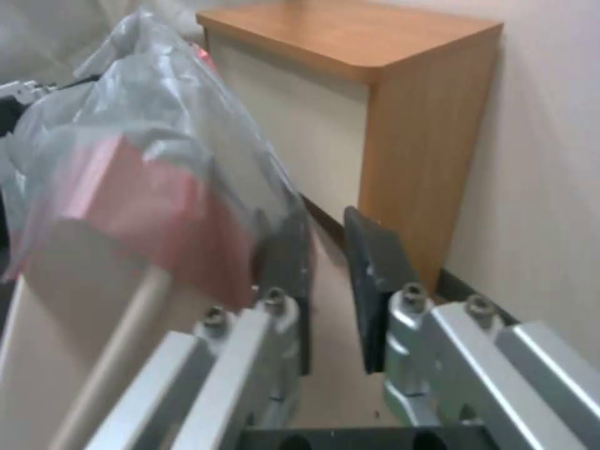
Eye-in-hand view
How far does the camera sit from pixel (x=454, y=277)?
26.9 inches
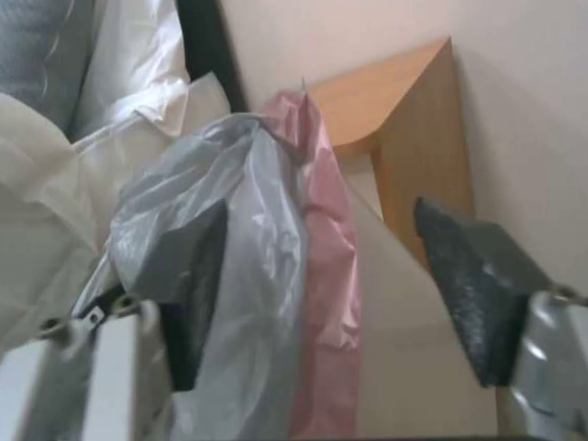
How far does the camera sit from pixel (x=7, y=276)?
12.7 inches
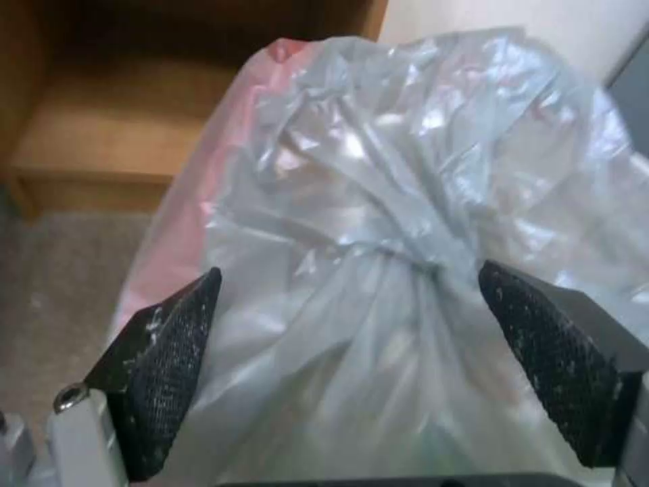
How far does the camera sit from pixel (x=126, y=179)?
15.5 inches
